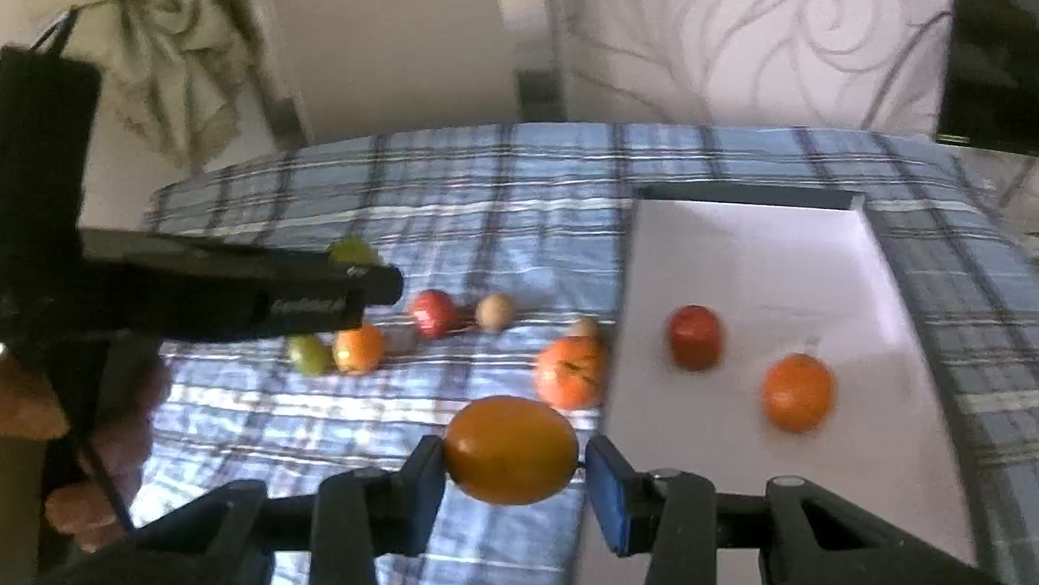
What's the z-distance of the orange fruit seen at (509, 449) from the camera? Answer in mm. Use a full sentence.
The camera sees the orange fruit seen at (509, 449) at a depth of 132 mm.

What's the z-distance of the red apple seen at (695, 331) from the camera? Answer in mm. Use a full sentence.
The camera sees the red apple seen at (695, 331) at a depth of 288 mm.

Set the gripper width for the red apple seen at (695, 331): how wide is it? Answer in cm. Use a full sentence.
Measured across, the red apple seen at (695, 331) comes to 3.1 cm.

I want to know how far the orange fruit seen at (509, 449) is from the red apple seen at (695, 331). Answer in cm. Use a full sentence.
The distance of the orange fruit seen at (509, 449) from the red apple seen at (695, 331) is about 18.5 cm.

